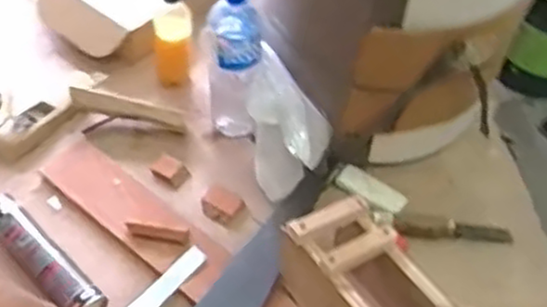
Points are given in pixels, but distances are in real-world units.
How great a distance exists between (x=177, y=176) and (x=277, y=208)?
0.157m

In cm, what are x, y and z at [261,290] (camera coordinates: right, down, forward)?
(-1.6, 17.7, 94.9)

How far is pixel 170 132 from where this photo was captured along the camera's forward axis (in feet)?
3.715

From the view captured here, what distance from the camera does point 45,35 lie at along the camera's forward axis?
1.203 m

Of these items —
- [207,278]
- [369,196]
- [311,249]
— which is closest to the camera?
[311,249]

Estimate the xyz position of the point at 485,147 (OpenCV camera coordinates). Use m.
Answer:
(0.322, -0.010, 1.102)

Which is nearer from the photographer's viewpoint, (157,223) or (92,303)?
(92,303)

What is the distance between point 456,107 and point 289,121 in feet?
0.772

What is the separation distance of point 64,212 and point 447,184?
1.834 feet

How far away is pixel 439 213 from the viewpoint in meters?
1.088

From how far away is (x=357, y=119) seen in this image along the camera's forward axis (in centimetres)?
98.3

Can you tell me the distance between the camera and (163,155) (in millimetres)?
1082

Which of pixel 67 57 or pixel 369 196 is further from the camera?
pixel 67 57

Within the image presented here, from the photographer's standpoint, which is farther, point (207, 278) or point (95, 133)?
point (95, 133)

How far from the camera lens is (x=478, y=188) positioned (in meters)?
1.083

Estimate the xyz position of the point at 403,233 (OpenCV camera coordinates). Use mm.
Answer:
(185, 113, 1041)

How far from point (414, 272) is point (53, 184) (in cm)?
51.9

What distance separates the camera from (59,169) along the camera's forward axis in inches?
41.41

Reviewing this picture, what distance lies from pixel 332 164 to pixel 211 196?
0.183 metres

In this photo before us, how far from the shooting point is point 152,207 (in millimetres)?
1015

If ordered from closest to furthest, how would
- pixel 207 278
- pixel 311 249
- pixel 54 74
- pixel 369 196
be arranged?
pixel 311 249, pixel 207 278, pixel 369 196, pixel 54 74

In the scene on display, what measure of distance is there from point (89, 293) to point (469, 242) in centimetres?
54.0

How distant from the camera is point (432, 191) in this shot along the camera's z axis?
1.101 metres
